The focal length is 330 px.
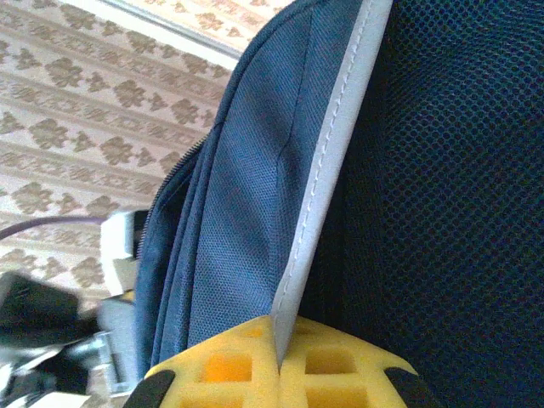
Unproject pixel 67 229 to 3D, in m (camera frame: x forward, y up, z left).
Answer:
(0.721, -0.055, 0.454)

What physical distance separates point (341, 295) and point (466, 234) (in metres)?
0.039

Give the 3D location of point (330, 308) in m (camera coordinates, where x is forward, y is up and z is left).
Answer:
(0.098, -0.031, -0.016)

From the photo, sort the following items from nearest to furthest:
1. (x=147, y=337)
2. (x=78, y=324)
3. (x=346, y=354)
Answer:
(x=346, y=354) → (x=147, y=337) → (x=78, y=324)

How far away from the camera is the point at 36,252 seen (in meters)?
0.693

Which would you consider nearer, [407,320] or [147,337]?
[407,320]

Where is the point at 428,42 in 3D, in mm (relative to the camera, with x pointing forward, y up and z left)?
(106, 52, -50)

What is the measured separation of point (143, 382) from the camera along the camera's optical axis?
60 millimetres

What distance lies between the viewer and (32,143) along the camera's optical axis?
2.279ft

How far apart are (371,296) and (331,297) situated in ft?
0.037

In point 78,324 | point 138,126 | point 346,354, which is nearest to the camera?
point 346,354

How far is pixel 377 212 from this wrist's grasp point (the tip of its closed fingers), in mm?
45

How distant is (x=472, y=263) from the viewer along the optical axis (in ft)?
0.302

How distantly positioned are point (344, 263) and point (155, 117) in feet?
2.675

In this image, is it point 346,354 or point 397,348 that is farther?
point 397,348

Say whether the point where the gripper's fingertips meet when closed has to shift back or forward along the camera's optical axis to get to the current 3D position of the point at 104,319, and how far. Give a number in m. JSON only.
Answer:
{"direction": "forward", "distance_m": 0.120}

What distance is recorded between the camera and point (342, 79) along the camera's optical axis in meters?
0.080

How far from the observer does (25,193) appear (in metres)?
0.686

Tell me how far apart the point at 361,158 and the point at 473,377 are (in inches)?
2.77

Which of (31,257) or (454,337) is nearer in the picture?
(454,337)

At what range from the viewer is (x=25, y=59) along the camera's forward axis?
69.3cm

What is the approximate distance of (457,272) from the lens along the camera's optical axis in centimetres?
9.3

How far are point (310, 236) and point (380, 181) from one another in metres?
0.035

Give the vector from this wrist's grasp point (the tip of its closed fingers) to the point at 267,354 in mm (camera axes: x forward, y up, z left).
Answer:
(-25, 4, 3)

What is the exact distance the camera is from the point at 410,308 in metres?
0.093

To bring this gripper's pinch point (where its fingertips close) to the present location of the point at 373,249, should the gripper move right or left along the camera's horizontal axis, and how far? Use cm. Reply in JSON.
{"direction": "right", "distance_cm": 2.8}
